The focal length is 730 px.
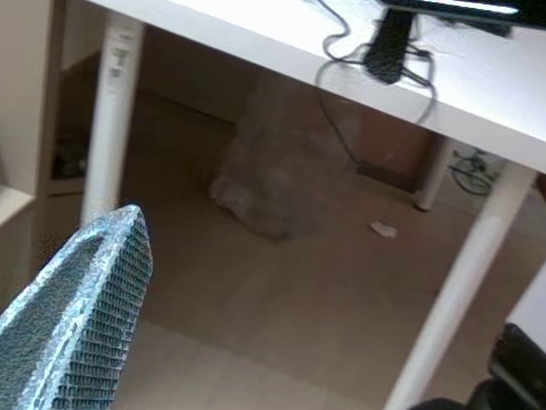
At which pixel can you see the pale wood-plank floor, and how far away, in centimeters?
(248, 346), 143.5 centimeters

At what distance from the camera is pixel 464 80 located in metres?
0.806

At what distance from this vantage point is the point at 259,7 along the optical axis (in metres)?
0.833

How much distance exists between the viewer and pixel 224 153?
1998mm

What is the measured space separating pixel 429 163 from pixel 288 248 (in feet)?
1.884

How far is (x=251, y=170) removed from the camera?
1775mm

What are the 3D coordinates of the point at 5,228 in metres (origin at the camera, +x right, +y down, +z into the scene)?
(-0.312, 0.030, 0.904)

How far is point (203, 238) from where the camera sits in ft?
5.518

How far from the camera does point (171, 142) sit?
1981 mm

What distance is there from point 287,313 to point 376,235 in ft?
1.467

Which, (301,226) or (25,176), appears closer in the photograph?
(25,176)

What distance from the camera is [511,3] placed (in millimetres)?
176

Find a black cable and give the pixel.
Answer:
(347, 62)

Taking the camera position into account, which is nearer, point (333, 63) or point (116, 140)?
point (333, 63)

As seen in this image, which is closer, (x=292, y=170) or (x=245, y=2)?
(x=245, y=2)

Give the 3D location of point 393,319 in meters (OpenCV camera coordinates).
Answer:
(0.273, 0.260, 1.624)

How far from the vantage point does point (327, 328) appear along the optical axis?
1.540 metres

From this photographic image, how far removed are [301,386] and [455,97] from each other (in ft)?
2.580

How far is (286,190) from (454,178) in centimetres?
61.7
